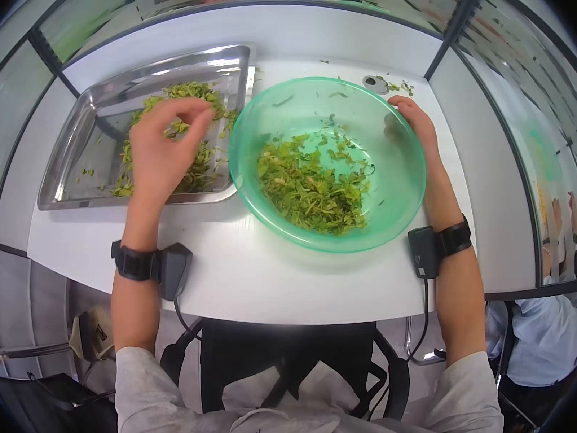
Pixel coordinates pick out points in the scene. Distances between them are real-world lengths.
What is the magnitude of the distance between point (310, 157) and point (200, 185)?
161mm

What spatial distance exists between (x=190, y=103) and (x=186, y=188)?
13.4 centimetres

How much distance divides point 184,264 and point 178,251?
1.7cm

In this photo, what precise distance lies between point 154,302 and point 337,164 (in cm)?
31.5

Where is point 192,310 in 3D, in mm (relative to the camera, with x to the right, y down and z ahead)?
(-137, 136, 276)

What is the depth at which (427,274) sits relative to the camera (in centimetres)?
24.5

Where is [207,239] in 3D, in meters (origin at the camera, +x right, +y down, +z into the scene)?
(-0.108, 0.032, 0.281)

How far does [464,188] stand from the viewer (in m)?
0.309

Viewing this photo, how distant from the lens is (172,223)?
0.279m

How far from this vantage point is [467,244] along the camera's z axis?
0.220 meters

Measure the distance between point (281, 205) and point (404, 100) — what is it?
0.229m

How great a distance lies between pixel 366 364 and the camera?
1.586 feet

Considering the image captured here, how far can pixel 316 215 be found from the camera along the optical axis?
27.0cm

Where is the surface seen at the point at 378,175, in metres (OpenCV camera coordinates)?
(0.133, -0.060, 0.302)

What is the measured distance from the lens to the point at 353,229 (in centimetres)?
26.9

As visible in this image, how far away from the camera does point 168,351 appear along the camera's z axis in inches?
13.32

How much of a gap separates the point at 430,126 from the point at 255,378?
22.01 inches

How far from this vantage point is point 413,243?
10.05 inches
